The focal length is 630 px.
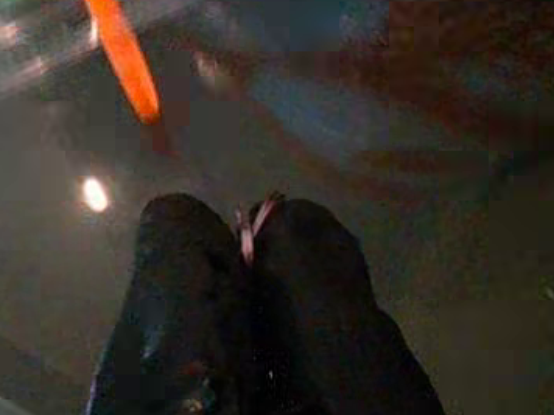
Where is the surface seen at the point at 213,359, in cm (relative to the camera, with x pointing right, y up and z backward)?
(-0.6, -1.5, -6.3)

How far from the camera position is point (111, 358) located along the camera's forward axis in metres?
0.065

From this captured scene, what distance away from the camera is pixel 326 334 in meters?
0.070

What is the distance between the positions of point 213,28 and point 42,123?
0.044 m

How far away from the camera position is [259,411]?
6.5cm

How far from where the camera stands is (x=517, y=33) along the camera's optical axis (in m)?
0.149

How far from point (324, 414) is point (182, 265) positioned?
0.073ft

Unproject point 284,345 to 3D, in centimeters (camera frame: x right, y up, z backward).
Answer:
(0.1, -1.5, -7.1)

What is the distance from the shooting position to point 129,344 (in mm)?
65

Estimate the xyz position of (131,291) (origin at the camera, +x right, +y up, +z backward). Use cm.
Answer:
(-1.7, -1.0, -7.1)

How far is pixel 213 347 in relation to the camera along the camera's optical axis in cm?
6.4

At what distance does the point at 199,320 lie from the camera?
0.066 metres

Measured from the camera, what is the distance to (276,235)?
0.277ft

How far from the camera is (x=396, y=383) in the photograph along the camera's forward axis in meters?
0.066
